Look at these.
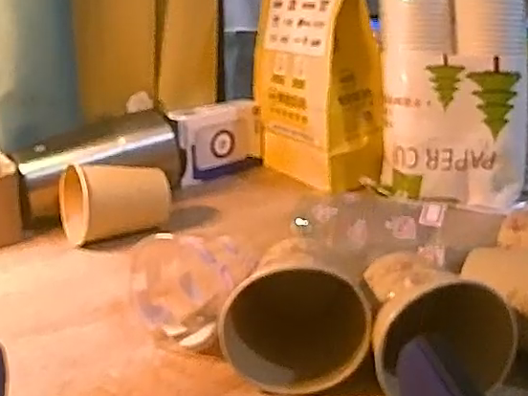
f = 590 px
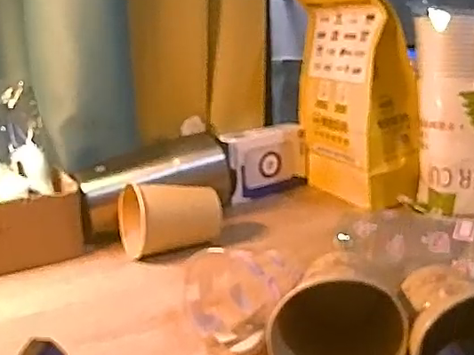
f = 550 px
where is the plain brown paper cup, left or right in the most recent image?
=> left
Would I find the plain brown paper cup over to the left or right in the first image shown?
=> left
